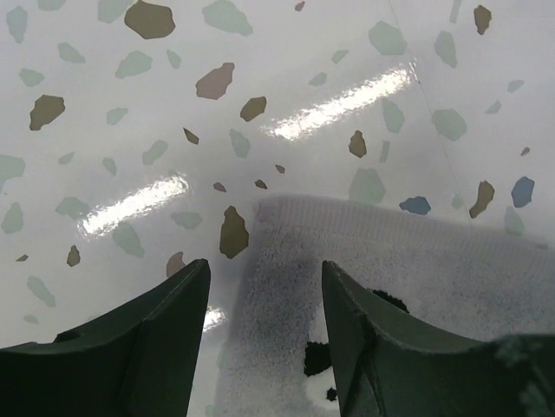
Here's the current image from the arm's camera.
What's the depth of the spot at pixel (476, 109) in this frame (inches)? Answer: It's about 6.4 in away.
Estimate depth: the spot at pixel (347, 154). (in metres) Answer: Close to 0.162 m.
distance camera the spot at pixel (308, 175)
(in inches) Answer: Approximately 6.4 in.
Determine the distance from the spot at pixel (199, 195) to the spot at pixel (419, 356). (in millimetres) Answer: The distance is about 130 mm.
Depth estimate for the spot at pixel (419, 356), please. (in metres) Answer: 0.048 m or so.
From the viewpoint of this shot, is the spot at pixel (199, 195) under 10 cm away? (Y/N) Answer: N
